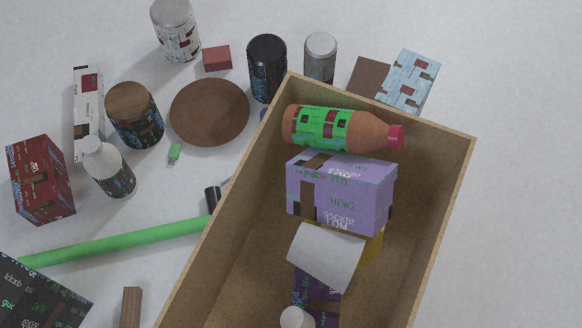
How far is the box located at 39,180 from where the picture was taken? Give it in cm.
Answer: 81.2 centimetres
From the camera's point of view, which is nearer: the surface at 339,245 or the block located at 130,309?
Answer: the surface at 339,245
what is distance of the surface at 461,8 to the camera
Give it in cm.
Answer: 104.3 centimetres
Distance of the box located at 39,180 relative to the surface at 339,245? Give it in cm.
Answer: 48.9 centimetres
Please tell me the depth of the surface at 285,219 as seen from the camera. Give it in cm.
Answer: 85.8 centimetres
